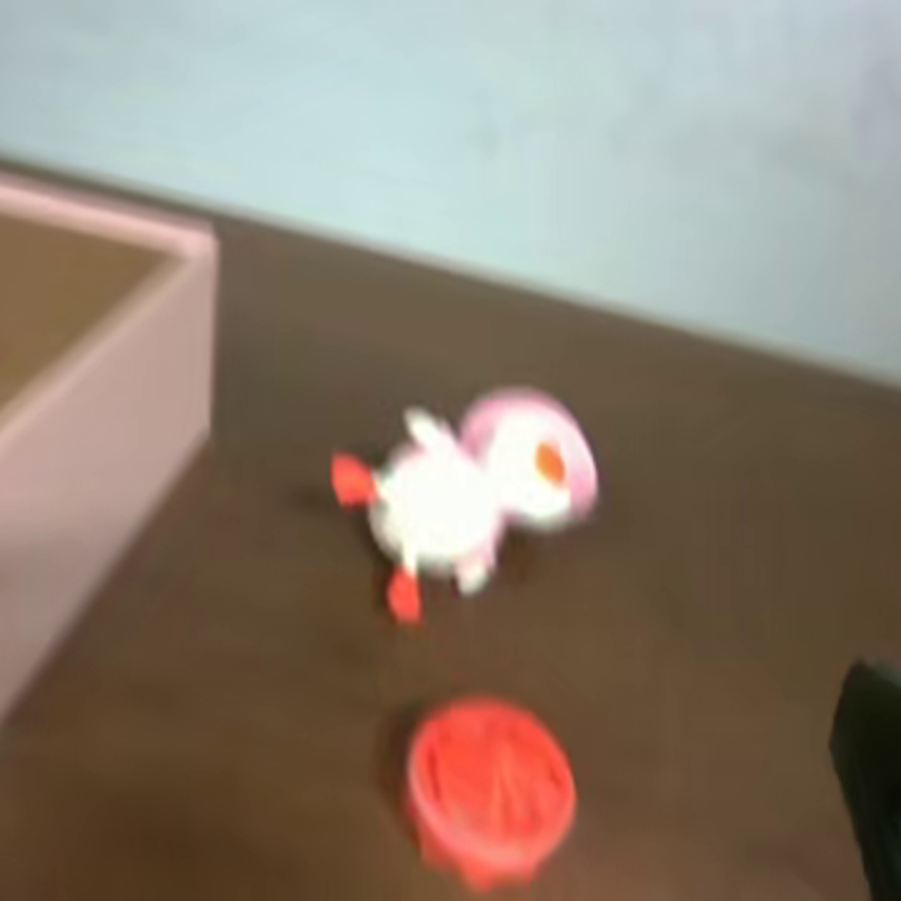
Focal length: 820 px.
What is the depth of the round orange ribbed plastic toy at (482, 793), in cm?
26.2
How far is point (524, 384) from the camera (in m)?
0.49
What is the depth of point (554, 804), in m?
0.24
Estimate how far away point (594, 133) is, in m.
0.54
